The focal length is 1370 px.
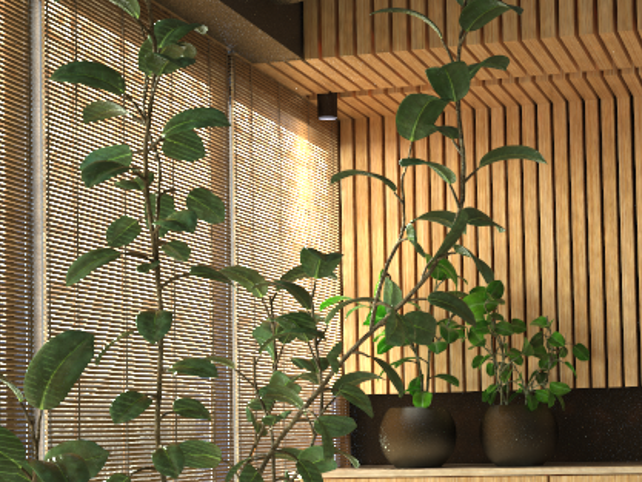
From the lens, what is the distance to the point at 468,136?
22.7 ft

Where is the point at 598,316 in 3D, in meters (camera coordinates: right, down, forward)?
(1.35, 0.36, 6.58)

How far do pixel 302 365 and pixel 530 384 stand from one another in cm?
169

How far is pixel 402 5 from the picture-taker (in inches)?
233

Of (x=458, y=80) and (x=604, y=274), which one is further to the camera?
(x=604, y=274)

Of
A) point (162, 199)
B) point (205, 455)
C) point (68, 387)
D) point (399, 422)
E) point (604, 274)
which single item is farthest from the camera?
point (604, 274)

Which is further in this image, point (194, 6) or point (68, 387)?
point (194, 6)

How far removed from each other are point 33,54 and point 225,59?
146 cm

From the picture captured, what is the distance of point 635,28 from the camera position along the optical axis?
222 inches

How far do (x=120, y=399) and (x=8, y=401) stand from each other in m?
0.35

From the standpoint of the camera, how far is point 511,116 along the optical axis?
6866mm

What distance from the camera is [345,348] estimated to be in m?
7.02

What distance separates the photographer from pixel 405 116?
4.26 m

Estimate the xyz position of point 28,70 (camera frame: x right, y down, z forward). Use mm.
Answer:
(-899, -524, 4454)

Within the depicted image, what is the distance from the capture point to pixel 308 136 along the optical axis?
677 cm

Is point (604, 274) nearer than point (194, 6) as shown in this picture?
No

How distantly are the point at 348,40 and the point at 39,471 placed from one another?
2.87 metres

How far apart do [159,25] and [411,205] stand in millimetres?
3120

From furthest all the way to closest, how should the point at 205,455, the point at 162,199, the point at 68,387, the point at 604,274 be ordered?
the point at 604,274 > the point at 205,455 > the point at 162,199 > the point at 68,387

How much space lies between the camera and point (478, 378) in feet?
22.2

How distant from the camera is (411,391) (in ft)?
22.1

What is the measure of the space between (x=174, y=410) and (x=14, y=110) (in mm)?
1036

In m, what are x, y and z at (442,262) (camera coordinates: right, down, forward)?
(0.57, 0.10, 6.43)
